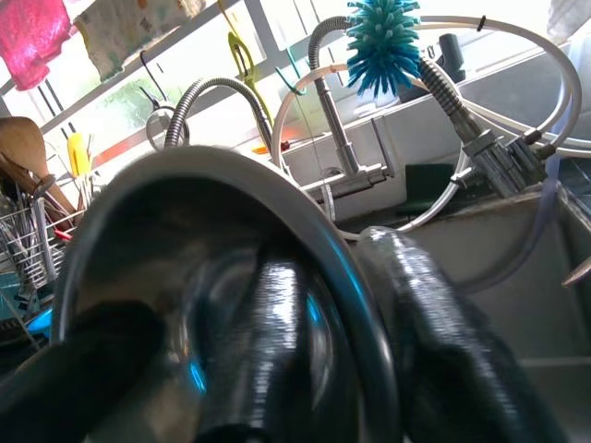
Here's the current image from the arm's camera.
Looking at this photo, what's the depth of point (x=490, y=294), in cm? Roughly is fine. Digits only.
45
From where this photo was taken, how far away is point (x=358, y=17), in cm? Roughly is fine. Digits only.
30
depth of point (x=254, y=163)
Use cm. Roughly is fine. Digits only.
9
Compared with point (x=170, y=218), is point (x=476, y=203) farther from the camera?
yes
what is distance of point (x=94, y=399) to the camera
Use cm. Roughly is fine. Digits only.
10
How far away does point (x=476, y=56) sit from the point where this was shot, in cm? Roughly is fine. Digits only.
45
